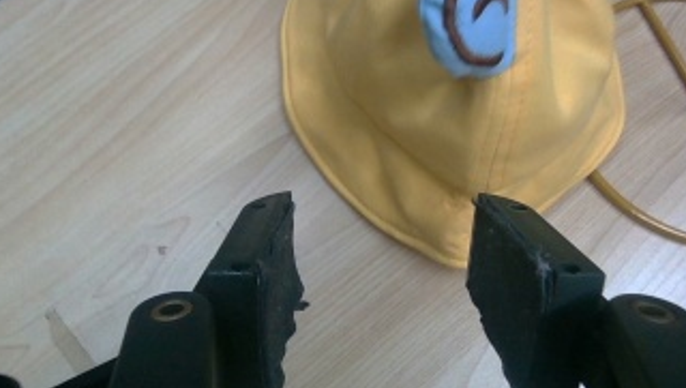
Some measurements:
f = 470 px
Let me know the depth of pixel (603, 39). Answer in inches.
approximately 7.5 in
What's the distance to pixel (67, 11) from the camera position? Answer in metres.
approximately 0.295 m
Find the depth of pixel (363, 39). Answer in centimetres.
approximately 20.1 cm
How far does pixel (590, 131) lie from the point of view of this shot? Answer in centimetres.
approximately 22.6 cm
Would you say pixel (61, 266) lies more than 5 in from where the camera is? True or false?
true
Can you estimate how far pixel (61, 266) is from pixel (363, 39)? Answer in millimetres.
approximately 193 mm
